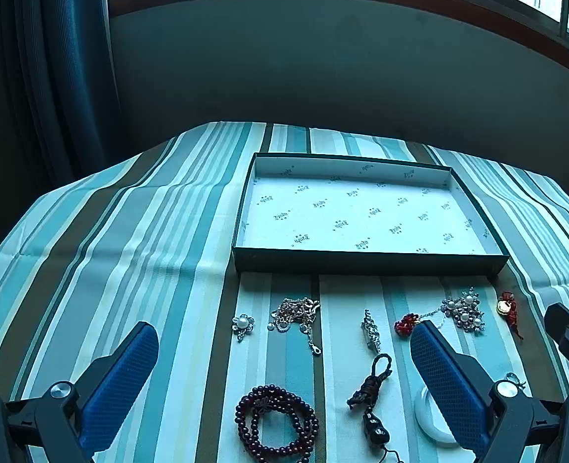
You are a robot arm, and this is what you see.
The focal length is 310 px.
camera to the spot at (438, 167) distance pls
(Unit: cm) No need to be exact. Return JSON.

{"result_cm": 46}

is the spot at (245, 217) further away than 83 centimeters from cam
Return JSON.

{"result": false}

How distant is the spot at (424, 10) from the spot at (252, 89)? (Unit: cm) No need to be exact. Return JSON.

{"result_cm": 56}

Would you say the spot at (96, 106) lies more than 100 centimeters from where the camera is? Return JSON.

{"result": false}

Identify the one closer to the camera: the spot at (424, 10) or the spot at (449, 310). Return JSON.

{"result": "spot at (449, 310)"}

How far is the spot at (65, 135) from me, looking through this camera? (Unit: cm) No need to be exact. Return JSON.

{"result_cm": 66}

